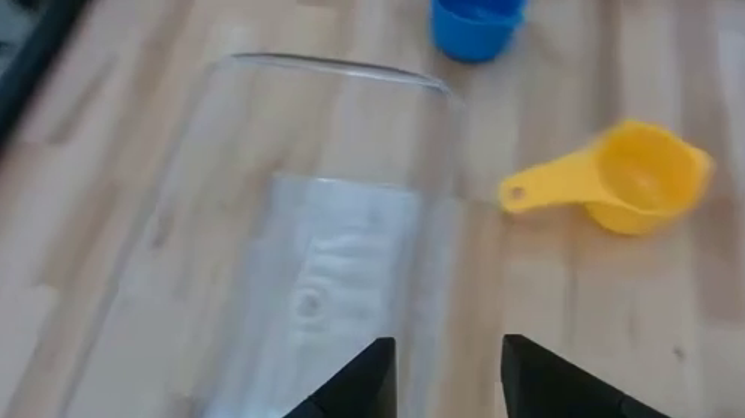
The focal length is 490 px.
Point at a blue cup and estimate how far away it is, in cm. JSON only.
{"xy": [474, 21], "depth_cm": 38.5}
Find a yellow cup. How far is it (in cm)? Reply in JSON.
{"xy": [636, 176], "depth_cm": 36.7}
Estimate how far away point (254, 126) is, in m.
0.395
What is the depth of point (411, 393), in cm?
31.5
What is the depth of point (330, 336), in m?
0.328
